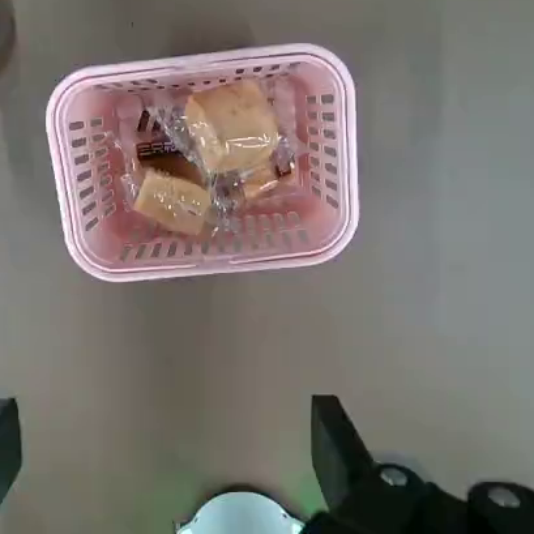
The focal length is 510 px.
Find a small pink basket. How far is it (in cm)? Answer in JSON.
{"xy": [302, 230], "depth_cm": 51.8}
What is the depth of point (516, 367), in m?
0.645
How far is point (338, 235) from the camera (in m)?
0.461
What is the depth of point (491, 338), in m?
0.638
